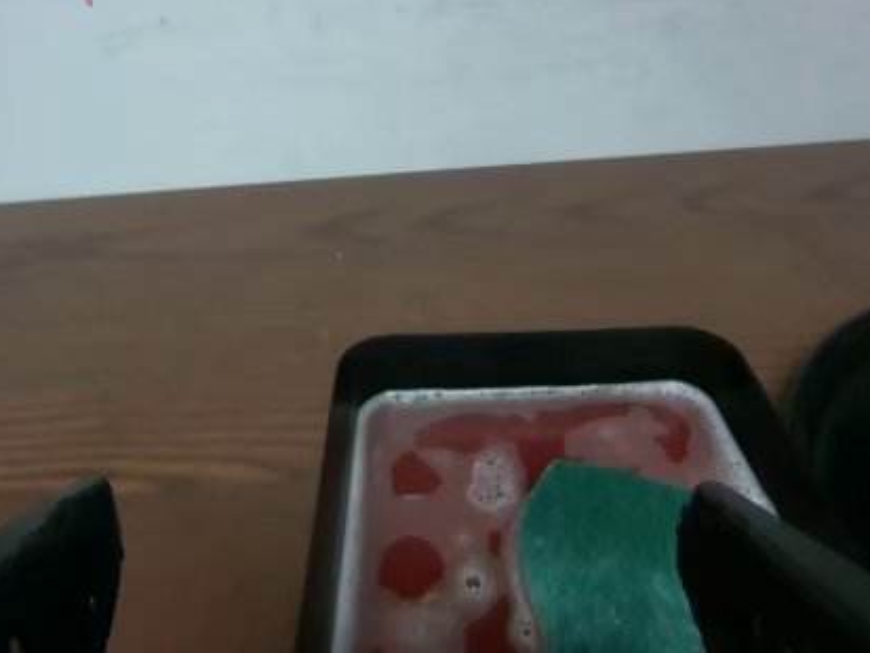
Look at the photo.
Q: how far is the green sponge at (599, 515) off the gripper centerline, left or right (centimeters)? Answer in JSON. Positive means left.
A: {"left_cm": -7.3}
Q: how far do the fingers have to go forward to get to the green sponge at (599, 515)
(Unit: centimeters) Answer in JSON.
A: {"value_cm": 11.5}
